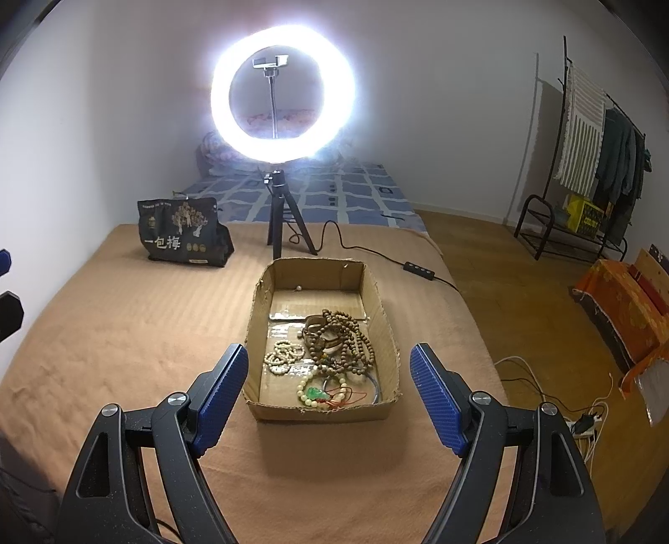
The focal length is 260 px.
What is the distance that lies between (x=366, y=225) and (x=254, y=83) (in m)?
1.225

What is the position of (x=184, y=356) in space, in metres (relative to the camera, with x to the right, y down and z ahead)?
(-0.214, 0.116, 0.326)

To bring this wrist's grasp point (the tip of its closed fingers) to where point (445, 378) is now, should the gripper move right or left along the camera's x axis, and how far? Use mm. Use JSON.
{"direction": "right", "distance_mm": 42}

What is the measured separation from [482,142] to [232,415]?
1.990 meters

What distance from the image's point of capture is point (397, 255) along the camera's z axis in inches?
23.06

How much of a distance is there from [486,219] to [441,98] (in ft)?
3.309

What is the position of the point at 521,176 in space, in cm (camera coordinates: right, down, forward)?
(151.1, -79.6, 148.6)

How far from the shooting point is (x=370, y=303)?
1.294 ft

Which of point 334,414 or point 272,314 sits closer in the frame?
point 334,414

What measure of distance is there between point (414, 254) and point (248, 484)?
1.850ft

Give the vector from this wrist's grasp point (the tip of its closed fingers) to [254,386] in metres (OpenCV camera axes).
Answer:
(-0.090, 0.092, 0.149)

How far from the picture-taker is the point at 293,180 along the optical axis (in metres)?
1.075

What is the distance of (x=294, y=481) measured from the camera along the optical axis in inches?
8.27

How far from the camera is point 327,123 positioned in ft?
1.190

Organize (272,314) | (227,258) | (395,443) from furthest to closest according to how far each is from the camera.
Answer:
(227,258) > (272,314) > (395,443)

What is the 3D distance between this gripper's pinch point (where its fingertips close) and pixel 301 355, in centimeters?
22.8

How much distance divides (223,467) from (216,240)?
1.327ft

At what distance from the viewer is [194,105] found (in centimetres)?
91.8

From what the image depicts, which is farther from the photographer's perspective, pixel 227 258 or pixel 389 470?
pixel 227 258

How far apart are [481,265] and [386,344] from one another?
1.187m

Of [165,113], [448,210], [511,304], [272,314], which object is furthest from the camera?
[448,210]

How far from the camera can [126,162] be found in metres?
0.612

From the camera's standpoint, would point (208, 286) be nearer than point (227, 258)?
Yes

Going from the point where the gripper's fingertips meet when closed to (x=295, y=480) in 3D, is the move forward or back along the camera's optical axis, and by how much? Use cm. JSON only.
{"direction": "forward", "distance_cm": 8.2}

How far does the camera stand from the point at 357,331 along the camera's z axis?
1.238 ft

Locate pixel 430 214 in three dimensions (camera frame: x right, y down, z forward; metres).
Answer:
(0.732, -0.463, 1.719)

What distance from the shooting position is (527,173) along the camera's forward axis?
57.33 inches
